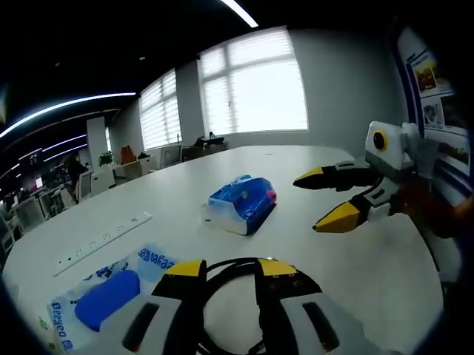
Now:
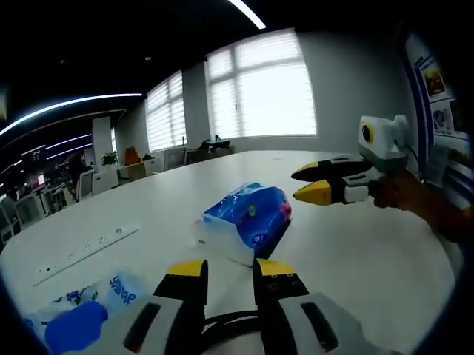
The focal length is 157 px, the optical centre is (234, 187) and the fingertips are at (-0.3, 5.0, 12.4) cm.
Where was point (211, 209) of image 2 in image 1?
[214, 194]
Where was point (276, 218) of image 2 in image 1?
[264, 201]
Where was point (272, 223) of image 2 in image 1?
[261, 204]
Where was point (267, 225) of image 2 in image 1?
[257, 205]
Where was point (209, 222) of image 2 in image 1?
[212, 204]
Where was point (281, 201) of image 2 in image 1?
[267, 188]
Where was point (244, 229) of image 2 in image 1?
[239, 207]
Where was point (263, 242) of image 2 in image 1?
[253, 216]
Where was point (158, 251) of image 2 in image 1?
[172, 230]
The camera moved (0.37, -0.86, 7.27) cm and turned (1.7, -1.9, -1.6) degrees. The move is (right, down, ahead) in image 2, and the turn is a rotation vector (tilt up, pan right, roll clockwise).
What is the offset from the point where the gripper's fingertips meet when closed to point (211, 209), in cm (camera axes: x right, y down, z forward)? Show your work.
In image 1: (214, 194)
Lens distortion: small
With the camera's turn undone = (214, 194) rotated by (-1.7, 1.9, 1.6) degrees = (219, 198)
Parallax in y = 198 - 209 = -11 px
Pixels from centre = 198 - 187 = 11 px
Depth = (focal length · move down - pixels from centre · move ahead) / parallax = (157 · (-0.86) - 11 · 7.27) / (-11) = (-135.02 - 79.97) / (-11) = -214.99 / (-11) = 19.5 cm
Right of the camera = (x - centre x) · depth / focal length = (211 - 234) · 19.5 / 157 = -2.9 cm
Down from the camera = (y - centre y) · depth / focal length = (209 - 187) · 19.5 / 157 = 2.7 cm
Offset = (right, down, depth) - fingertips = (-2.9, 2.7, 19.5) - (-0.3, 5.0, 12.4) = (-2.6, -2.3, 7.1) cm
Between the fingers? no
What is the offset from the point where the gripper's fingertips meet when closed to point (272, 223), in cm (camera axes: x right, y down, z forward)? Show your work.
In image 1: (261, 204)
Lens distortion: too large to triangulate
Estimated depth ≈ 20.4 cm
Right of the camera ≈ 5.1 cm
Down from the camera ≈ 4.9 cm
Offset = (right, down, depth) - fingertips = (5.1, 4.9, 20.4) - (-0.3, 5.0, 12.4) = (5.4, -0.1, 8.0) cm
Between the fingers? no
